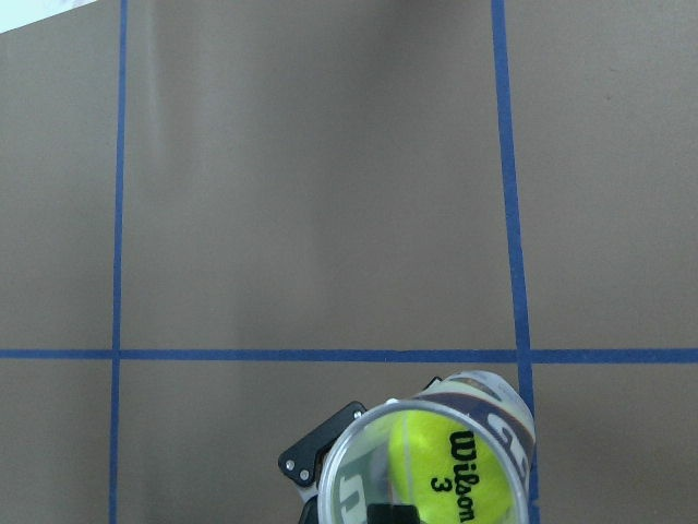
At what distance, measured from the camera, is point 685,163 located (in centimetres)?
34.9

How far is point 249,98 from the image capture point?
1.605 feet

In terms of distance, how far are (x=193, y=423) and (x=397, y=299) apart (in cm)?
23.2

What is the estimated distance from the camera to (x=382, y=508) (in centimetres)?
17.7

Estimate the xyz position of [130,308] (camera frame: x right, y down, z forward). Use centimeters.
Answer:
(-22.6, 5.0, 51.9)

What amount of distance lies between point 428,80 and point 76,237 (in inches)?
16.19

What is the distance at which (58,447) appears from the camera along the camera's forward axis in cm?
53.8

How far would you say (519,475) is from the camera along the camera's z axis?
0.190m

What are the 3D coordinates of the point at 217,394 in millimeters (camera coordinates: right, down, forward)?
(-123, 126, 471)

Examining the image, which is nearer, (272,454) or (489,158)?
(489,158)

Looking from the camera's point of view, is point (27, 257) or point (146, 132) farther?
point (27, 257)

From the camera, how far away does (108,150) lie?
0.551 metres

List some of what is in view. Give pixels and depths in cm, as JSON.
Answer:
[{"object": "yellow tennis ball", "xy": [446, 468], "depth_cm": 19.9}]

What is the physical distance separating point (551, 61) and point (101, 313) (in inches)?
19.27

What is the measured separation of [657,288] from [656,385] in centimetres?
6.6

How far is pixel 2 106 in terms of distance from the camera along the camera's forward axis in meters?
0.624

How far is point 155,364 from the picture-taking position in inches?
19.70
